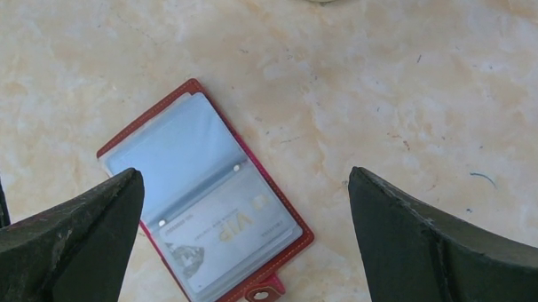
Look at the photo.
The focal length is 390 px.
If I'm setting the silver card at (234, 238) down, will it need more room than the red card holder at (203, 192)?
A. yes B. no
Answer:
B. no
Which item needs only a narrow doorway for the arm to carry it through, the silver card at (234, 238) or the red card holder at (203, 192)?
A. the red card holder B. the silver card
Answer:
B. the silver card
